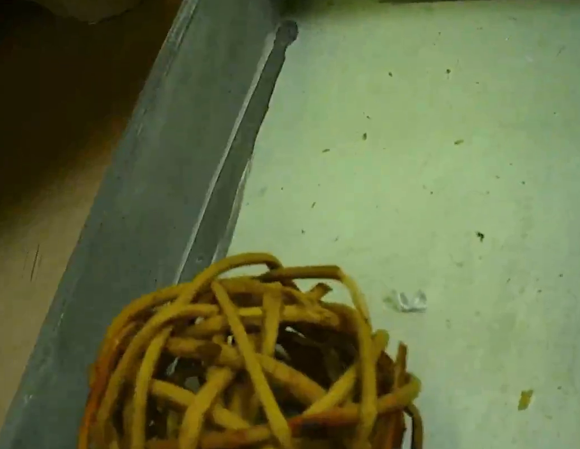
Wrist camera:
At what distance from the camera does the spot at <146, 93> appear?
19.1 cm or so.
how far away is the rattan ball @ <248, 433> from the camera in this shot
About 9.0 cm.
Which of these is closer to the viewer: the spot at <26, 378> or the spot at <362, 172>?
That would be the spot at <26, 378>.
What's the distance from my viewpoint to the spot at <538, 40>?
The camera is 18.9 cm from the spot at <538, 40>.
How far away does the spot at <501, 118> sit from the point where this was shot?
18.1 cm from the camera.
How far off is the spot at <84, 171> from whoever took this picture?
Maybe 26.7 cm.
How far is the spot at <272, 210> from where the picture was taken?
20.1 cm from the camera.
